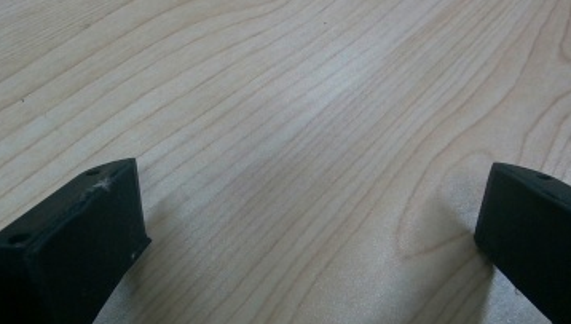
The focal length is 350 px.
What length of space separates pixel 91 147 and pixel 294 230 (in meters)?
0.067

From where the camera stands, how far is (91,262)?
6.5 centimetres

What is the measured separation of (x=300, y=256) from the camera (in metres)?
0.093

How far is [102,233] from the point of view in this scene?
68 mm

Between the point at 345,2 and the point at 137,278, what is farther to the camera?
the point at 345,2

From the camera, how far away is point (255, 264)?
0.092 metres

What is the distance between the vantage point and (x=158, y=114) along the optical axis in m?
0.111

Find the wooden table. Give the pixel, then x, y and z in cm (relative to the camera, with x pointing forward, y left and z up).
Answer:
(297,74), at (11.9, -0.4, 3.0)

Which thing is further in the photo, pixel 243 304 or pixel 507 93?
pixel 507 93

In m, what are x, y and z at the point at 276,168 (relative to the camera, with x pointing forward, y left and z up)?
(0.104, 0.003, -0.002)

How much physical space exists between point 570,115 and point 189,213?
0.125 meters

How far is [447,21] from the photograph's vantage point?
0.131 metres

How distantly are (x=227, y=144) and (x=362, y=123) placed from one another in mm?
43

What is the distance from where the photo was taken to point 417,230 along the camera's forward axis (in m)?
0.097

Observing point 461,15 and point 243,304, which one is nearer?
point 243,304

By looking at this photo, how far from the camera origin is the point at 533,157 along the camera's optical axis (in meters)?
0.107

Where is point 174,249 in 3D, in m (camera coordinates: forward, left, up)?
(0.093, 0.030, -0.024)

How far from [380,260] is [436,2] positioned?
0.103m
